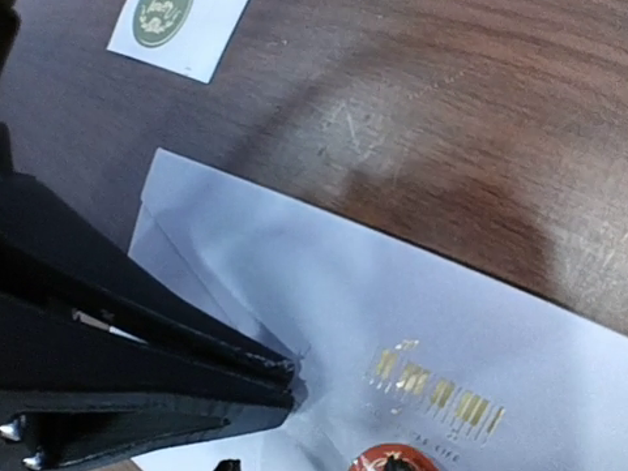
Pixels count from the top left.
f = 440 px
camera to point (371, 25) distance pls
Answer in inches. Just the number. 4.2
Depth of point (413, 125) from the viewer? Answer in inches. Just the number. 4.0
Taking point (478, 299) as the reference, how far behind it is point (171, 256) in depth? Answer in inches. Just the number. 1.7
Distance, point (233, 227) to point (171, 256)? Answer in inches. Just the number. 1.0
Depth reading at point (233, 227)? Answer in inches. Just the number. 4.9
